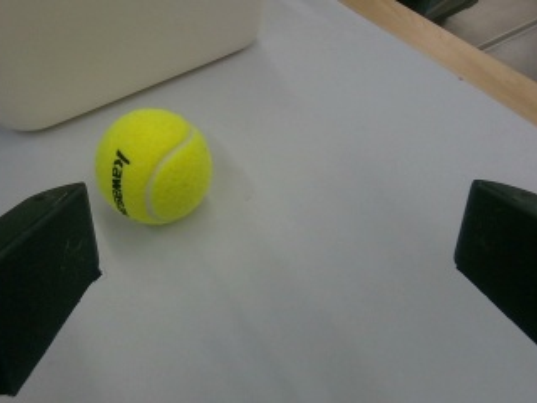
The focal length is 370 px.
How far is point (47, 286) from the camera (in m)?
0.071
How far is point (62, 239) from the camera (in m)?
0.076
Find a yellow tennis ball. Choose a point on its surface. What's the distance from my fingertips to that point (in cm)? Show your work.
Where the fingertips would meet: pixel (278, 222), depth ≈ 11.2 cm
Yellow tennis ball: pixel (155, 163), depth ≈ 18.8 cm
Ahead = object depth − fingertip depth = 18.8 − 11.2 = 7.6 cm
Right of the fingertips ≈ -5.7 cm
Down from the fingertips ≈ -2.6 cm
Straight-line distance = √(ahead² + right² + down²) = √(7.6² + (-5.7)² + (-2.6)²) = 9.8 cm
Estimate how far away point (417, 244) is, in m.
0.237
